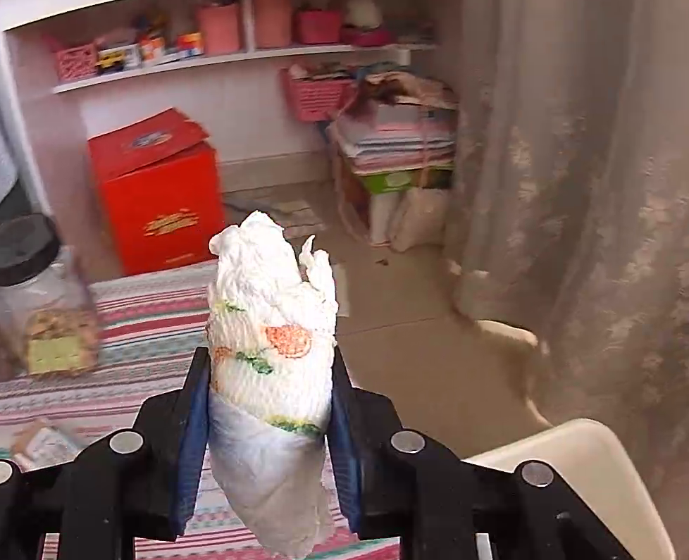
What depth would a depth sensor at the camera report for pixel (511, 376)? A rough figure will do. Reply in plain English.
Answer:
The depth of pixel (511, 376) is 76 centimeters.
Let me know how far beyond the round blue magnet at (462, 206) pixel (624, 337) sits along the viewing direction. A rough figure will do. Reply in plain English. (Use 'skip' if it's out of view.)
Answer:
skip
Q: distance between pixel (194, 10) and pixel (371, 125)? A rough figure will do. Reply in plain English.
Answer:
Pixel (194, 10) and pixel (371, 125) sit about 52 centimeters from each other.
